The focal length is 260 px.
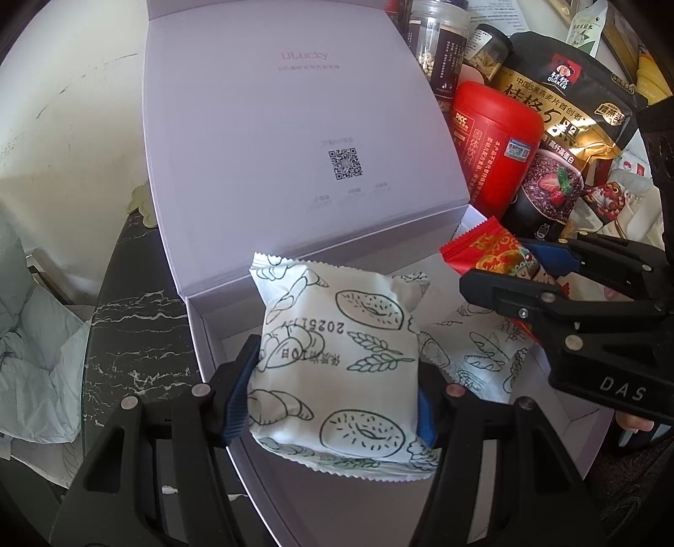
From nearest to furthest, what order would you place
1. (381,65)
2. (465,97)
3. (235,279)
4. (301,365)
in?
(301,365) < (235,279) < (381,65) < (465,97)

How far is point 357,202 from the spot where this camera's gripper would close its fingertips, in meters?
0.080

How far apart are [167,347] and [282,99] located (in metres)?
0.186

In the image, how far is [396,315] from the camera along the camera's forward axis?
9.4 cm

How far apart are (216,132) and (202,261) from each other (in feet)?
0.239

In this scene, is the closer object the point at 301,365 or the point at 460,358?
the point at 301,365

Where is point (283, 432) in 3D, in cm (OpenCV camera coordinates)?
(-1.5, 5.4, 7.2)

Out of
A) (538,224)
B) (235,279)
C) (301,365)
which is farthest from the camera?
(538,224)

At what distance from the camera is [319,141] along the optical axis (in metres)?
0.141

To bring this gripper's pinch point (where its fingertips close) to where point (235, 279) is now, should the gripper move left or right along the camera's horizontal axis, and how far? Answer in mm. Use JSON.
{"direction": "left", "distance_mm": 49}

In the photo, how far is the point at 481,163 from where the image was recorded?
0.198 m

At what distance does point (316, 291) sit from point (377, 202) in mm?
86

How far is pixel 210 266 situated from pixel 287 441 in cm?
9.1

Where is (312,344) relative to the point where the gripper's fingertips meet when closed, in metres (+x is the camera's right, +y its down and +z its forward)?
(-0.005, -0.010, -0.047)

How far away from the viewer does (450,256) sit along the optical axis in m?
0.127

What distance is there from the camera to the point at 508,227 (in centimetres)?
27.6

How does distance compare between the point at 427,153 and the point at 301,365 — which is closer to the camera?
the point at 301,365

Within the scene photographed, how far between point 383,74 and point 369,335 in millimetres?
191

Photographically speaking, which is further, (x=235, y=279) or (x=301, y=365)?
(x=235, y=279)

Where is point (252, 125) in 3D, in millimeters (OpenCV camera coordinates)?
(-44, -83, 127)

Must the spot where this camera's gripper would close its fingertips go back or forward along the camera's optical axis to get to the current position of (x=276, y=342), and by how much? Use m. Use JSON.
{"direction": "back", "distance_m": 0.044}

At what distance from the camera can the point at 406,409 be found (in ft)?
0.245

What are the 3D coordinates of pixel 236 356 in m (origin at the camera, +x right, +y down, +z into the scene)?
(-0.062, 0.058, 0.158)

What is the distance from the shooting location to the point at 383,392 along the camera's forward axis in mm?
78

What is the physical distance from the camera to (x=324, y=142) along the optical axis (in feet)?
0.467

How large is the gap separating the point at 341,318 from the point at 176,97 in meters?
0.155

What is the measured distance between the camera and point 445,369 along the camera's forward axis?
14.4 cm
